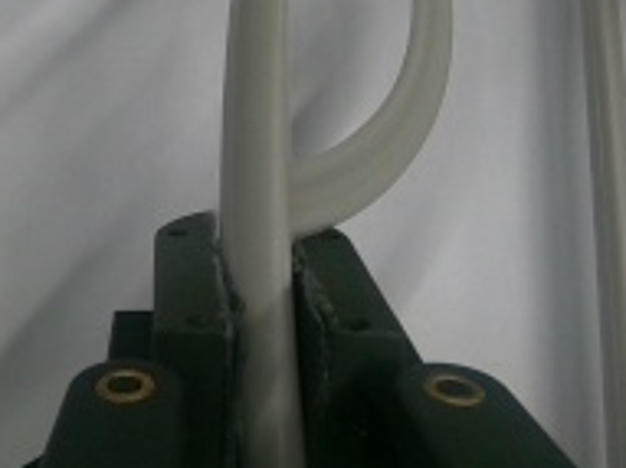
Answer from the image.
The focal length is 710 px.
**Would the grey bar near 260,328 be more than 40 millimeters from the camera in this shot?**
Yep

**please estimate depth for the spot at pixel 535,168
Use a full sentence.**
The spot at pixel 535,168 is at a depth of 177 millimeters.

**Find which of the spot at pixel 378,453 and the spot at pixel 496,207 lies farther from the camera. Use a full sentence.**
Looking at the spot at pixel 378,453 and the spot at pixel 496,207, the one further back is the spot at pixel 496,207.

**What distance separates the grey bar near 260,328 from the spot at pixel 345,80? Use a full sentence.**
Between the grey bar near 260,328 and the spot at pixel 345,80, the distance is 108 millimeters.

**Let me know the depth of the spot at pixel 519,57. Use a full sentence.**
The picture puts the spot at pixel 519,57 at a depth of 190 millimeters.

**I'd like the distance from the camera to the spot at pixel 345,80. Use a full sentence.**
The picture puts the spot at pixel 345,80 at a depth of 175 millimeters.

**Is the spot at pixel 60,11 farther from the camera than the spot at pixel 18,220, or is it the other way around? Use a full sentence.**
Of the spot at pixel 60,11 and the spot at pixel 18,220, the more distant from the viewpoint is the spot at pixel 60,11.

